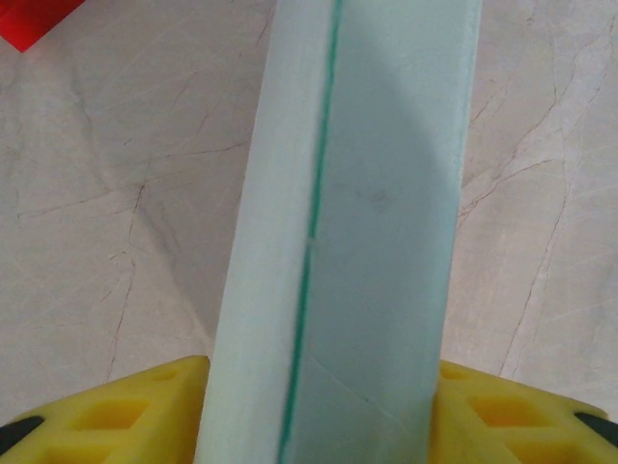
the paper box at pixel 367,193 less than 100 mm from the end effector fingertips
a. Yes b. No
a
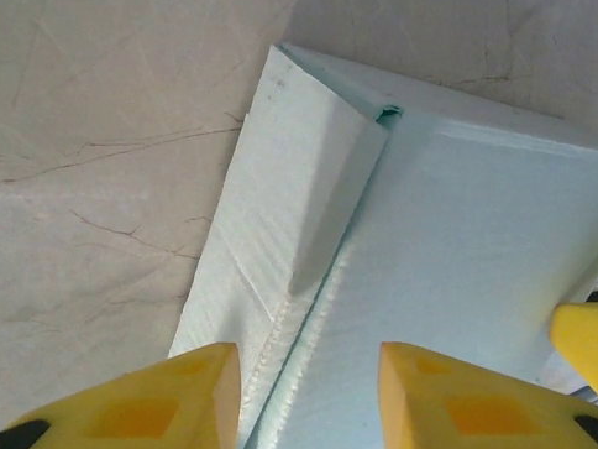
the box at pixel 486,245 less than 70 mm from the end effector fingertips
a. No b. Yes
b
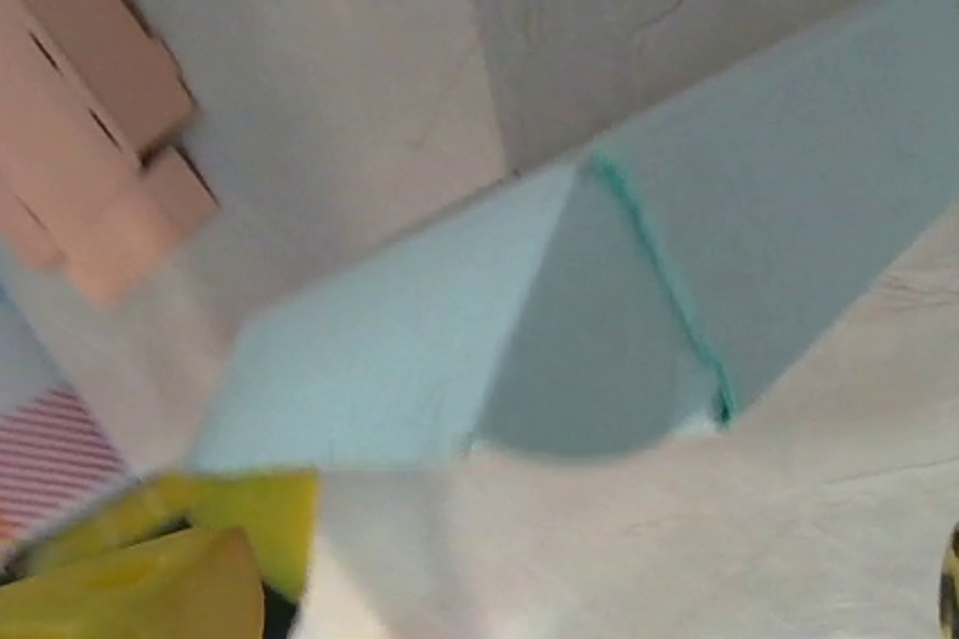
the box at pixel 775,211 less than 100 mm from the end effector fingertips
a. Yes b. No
a
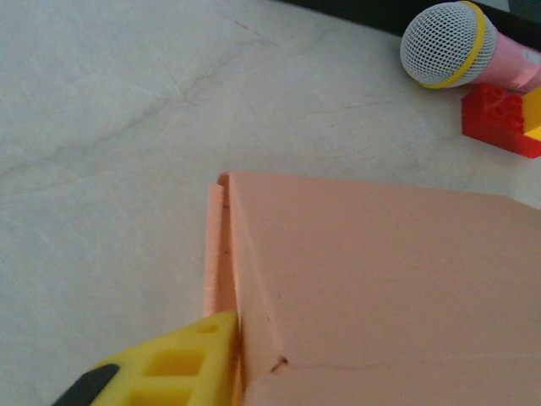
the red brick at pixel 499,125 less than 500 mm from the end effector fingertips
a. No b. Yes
b
